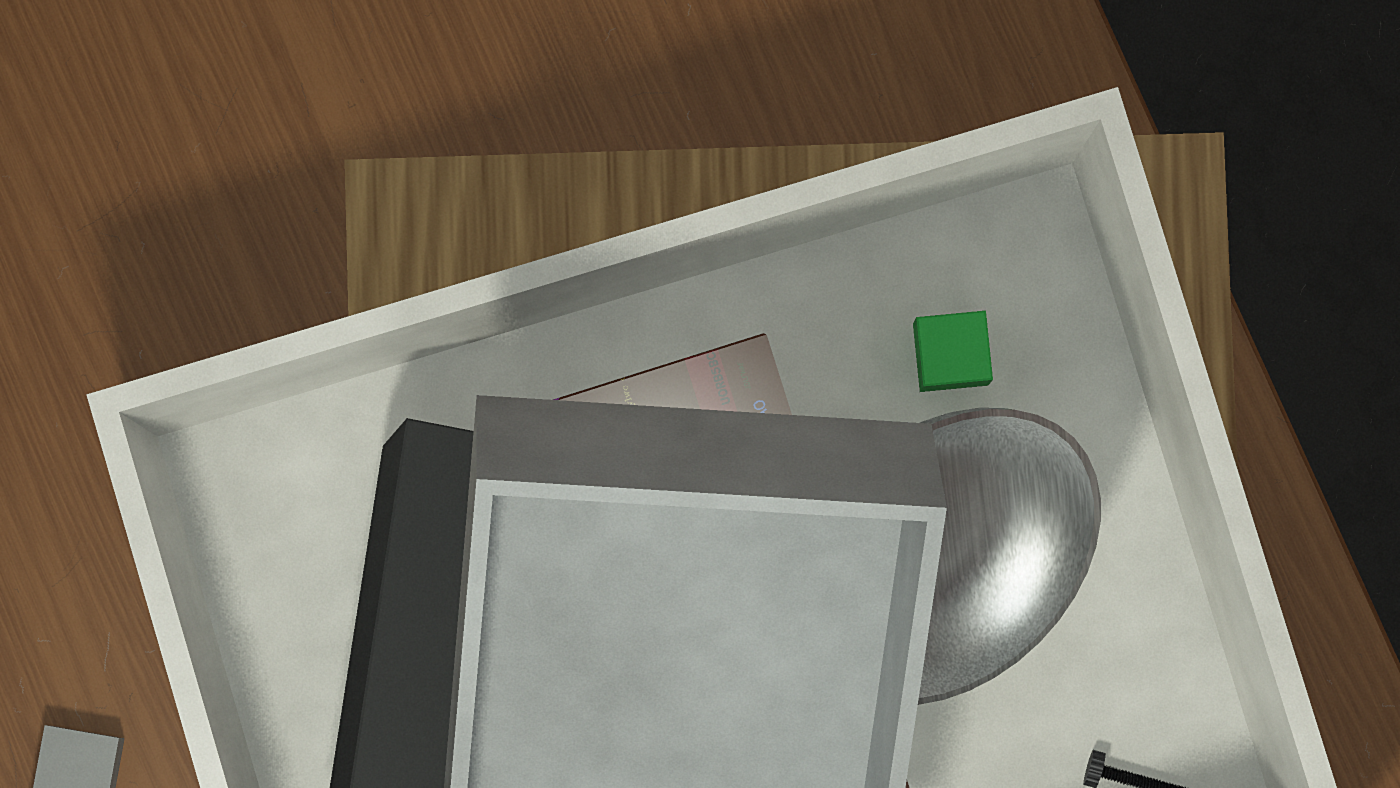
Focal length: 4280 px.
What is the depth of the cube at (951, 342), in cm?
167.7
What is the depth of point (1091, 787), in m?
1.691
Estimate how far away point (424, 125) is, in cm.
171.6
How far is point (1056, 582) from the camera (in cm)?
161.3
